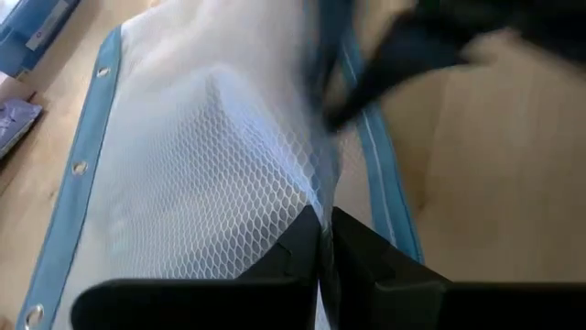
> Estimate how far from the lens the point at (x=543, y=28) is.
The z-distance from the camera to the point at (x=543, y=28) is 10.6 centimetres.
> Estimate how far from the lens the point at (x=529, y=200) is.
The z-distance from the camera to the point at (x=529, y=200) is 15.4 centimetres.
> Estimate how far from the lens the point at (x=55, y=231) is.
The z-distance from the camera to the point at (x=55, y=231) is 23.1 centimetres.
